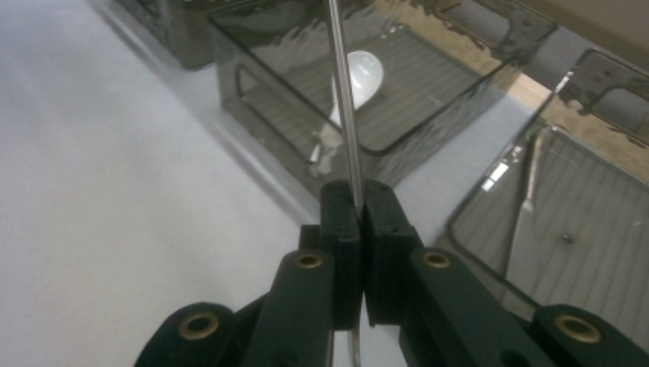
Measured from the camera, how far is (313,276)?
64mm

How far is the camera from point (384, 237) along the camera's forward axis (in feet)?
0.241

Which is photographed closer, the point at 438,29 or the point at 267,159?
the point at 267,159

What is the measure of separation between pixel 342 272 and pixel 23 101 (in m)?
0.296

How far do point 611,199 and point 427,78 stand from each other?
7.68 inches

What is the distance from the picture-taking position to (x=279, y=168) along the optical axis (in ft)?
0.813

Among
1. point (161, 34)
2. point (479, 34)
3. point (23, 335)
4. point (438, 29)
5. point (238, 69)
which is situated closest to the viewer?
point (23, 335)

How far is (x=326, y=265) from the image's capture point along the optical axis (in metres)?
0.067

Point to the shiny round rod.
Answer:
[342, 98]

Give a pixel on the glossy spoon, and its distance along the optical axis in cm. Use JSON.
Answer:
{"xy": [365, 75], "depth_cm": 29.4}

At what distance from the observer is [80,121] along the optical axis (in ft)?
0.802

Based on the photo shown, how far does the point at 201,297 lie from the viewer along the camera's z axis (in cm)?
18.8

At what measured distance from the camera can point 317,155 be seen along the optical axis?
0.204 metres

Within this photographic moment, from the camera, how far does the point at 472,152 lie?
0.292 meters

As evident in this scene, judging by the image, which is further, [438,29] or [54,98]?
[438,29]

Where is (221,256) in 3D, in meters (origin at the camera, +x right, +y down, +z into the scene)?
(-0.063, 0.045, 0.204)

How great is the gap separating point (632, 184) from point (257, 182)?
1.094 feet

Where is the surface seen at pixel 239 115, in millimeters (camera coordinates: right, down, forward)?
(-65, -52, 256)

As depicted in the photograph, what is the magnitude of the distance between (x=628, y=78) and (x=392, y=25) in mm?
228
